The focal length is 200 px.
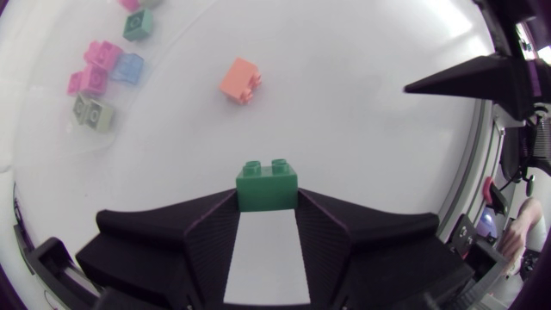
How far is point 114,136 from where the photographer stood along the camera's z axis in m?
0.18

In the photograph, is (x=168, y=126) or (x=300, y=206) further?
(x=168, y=126)

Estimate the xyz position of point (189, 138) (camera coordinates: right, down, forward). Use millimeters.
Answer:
(-74, -2, 177)

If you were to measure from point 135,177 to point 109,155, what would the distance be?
0.05 m

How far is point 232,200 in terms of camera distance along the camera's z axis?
86 mm

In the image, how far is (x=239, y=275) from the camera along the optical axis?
17.4 centimetres

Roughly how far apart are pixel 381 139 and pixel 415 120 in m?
0.06

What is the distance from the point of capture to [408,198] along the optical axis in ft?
0.57

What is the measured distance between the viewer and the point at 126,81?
0.533 ft

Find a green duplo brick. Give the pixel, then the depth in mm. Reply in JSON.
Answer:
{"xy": [268, 184], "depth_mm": 96}

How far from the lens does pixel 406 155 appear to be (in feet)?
0.57

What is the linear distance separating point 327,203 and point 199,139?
5.57 inches

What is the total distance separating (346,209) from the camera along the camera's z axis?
0.06 metres

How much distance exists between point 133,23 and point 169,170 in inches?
6.94

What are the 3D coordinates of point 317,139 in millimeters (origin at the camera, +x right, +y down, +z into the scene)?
(46, 0, 176)

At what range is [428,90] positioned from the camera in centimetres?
8.1

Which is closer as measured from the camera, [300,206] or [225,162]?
[300,206]

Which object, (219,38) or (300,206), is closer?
(300,206)
